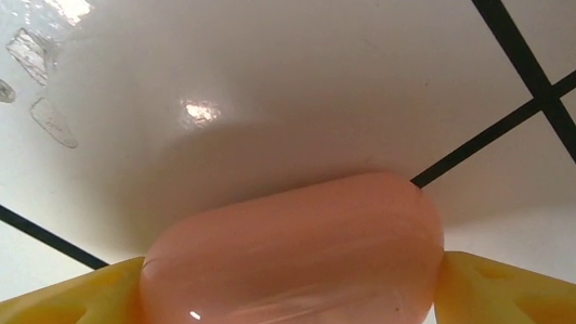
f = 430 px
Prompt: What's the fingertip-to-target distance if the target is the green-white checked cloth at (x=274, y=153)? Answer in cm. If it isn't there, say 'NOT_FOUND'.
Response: NOT_FOUND

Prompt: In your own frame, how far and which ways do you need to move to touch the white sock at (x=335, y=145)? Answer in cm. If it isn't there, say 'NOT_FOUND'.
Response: NOT_FOUND

Prompt: At which pixel can you see a peach charging case, and how far away, in cm? If it isn't there, say 'NOT_FOUND'.
Response: (x=299, y=250), 7.7 cm

